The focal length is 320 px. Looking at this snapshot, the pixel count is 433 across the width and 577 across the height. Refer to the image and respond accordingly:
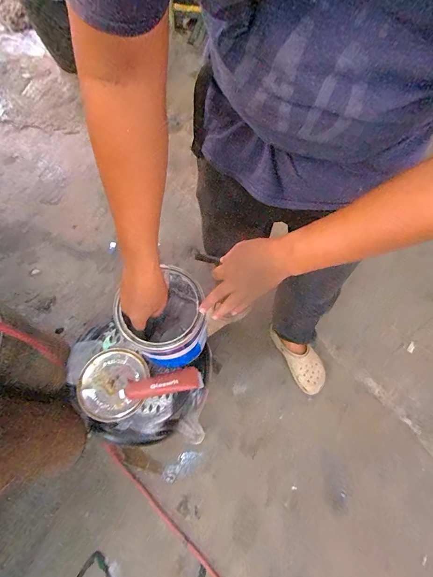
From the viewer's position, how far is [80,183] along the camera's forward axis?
1.50 metres

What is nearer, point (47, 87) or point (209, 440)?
point (209, 440)

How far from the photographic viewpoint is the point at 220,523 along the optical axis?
3.296ft

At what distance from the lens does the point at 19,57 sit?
184.3cm

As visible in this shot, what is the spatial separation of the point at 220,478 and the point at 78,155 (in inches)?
61.23

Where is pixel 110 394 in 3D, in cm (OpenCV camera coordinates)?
(-23.4, 23.4, 70.0)

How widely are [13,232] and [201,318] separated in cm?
122.8

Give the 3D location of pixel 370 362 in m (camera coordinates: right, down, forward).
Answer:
(0.611, 0.295, 1.258)

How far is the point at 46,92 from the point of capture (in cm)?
175.8

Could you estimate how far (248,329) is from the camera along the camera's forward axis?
1.23 meters

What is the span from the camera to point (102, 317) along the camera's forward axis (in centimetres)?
123.3

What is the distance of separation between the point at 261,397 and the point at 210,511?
0.39m

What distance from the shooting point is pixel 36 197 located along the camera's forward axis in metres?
1.46

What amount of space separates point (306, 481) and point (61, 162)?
172.5 cm

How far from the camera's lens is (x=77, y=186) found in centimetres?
149.5

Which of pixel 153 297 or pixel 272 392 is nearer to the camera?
pixel 153 297

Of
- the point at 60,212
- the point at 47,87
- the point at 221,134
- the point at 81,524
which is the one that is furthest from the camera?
the point at 47,87

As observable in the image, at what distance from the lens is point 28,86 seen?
176.4 cm

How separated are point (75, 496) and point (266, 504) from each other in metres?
0.62

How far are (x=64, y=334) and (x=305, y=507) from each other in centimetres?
104.1

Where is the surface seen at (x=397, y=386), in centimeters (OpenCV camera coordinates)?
(68.8, 37.3, 120.5)

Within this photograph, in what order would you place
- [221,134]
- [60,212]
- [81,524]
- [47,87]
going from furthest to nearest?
[47,87]
[60,212]
[81,524]
[221,134]
